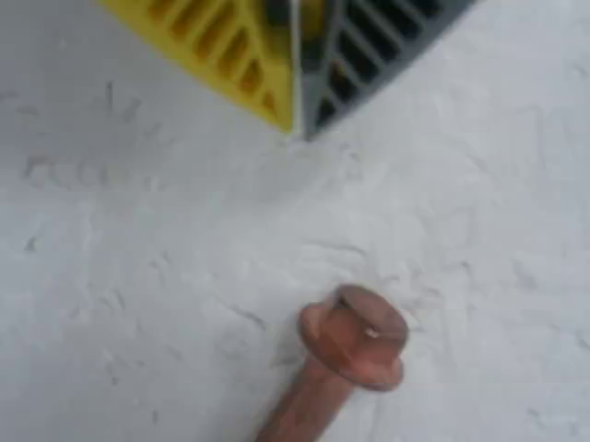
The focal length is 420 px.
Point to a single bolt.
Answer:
[352,336]

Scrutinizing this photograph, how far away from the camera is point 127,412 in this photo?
148 mm

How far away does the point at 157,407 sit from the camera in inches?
5.85

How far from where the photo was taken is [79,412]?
148 millimetres
